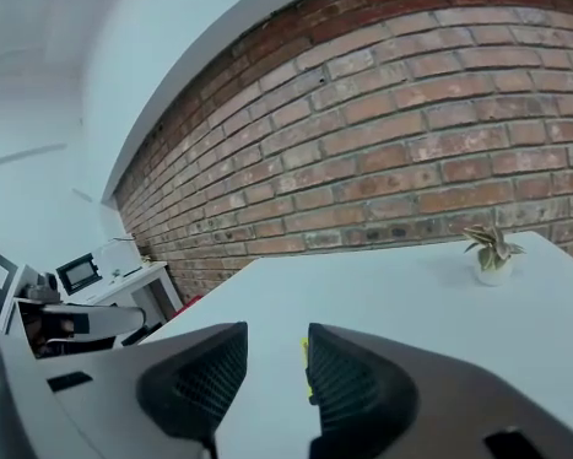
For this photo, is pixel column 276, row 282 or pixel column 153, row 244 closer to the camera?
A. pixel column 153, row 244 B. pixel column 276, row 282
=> B.
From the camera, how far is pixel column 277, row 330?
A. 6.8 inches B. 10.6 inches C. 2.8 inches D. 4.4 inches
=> B.
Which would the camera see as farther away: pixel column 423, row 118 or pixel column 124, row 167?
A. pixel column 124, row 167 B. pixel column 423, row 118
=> A.
